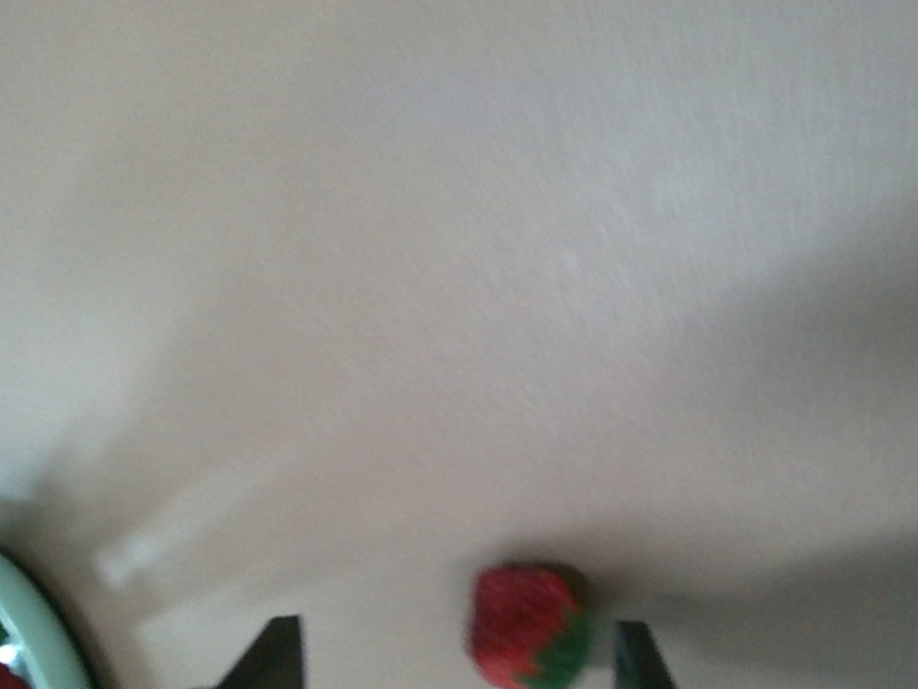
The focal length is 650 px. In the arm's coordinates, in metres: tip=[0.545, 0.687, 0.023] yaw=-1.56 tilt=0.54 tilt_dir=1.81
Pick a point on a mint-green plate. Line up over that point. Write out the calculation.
Mint-green plate: pixel (39, 652)
Going straight down, the gripper lands at: (474, 634)
Offset right in the picture ≈ -0.248 m
Offset up in the picture ≈ -0.087 m
Picture right, in the arm's axes = (cos(yaw), sin(yaw)) = (cos(-1.56), sin(-1.56)) = (0.011, -1.000)
Picture up, in the arm's axes = (-sin(yaw), cos(yaw)) = (1.000, 0.011)
Move = offset right * picture right + offset up * picture up = -0.248 * (0.011, -1.000) + (-0.087) * (1.000, 0.011) = (-0.090, 0.247) m
New position = tip + move = (0.545, 0.687) + (-0.090, 0.247) = (0.455, 0.934) m
Length of the move = sqrt((-0.090)^2 + 0.247^2) = 0.263 m
Lined up already (within 0.02 m)? 0.263 >= 0.02, so no
